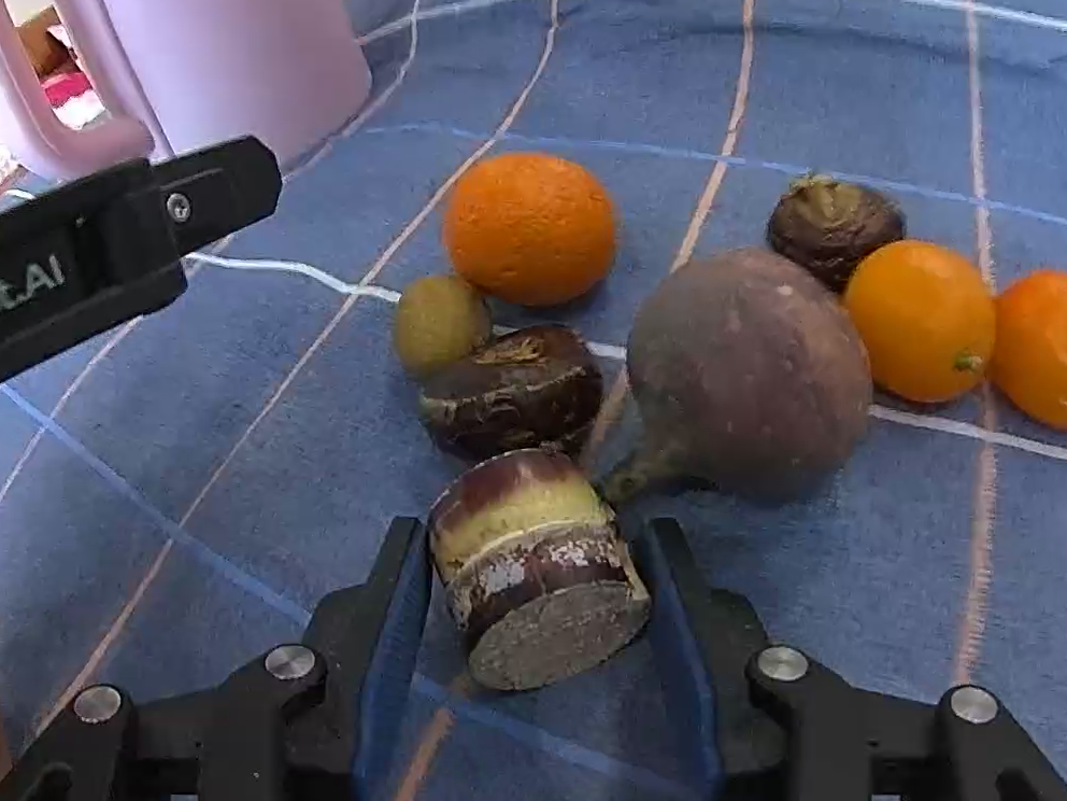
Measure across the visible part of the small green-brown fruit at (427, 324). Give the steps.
True size ≈ 2.5 cm
Edge pixels: (392, 342), (482, 299)
Size in the image = √((482 - 392)² + (342 - 299)²) = 100 px
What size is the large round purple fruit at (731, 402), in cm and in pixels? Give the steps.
True size ≈ 4.5 cm
Edge pixels: (730, 251), (732, 494)
Size in the image = √((732 - 730)² + (494 - 251)²) = 243 px
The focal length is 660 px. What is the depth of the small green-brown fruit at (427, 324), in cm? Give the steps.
Distance from the camera = focal length × true size / size in the image = 660 × 2.5 / 100 = 16.5 cm
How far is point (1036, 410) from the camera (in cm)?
12.0
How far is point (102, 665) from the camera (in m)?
0.129
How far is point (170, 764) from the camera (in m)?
0.061
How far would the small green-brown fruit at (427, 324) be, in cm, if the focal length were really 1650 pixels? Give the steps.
Distance from the camera = focal length × true size / size in the image = 1650 × 2.5 / 100 = 41.2 cm
